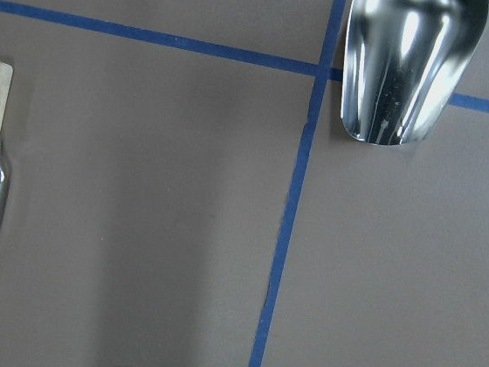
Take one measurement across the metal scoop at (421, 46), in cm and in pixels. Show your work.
Physical size: about 9.2 cm
Edges: (345, 40), (473, 51)
Apparent size = sqrt((473 - 345)^2 + (51 - 40)^2) = 128 px
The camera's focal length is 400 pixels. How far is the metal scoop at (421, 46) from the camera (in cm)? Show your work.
Depth = focal length * physical size / apparent size = 400 * 9.2 / 128 = 28.7 cm
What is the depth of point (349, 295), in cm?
33.5
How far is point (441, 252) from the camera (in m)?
0.329
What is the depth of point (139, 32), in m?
0.342
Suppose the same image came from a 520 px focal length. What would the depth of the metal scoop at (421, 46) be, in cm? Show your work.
Depth = focal length * physical size / apparent size = 520 * 9.2 / 128 = 37.4 cm
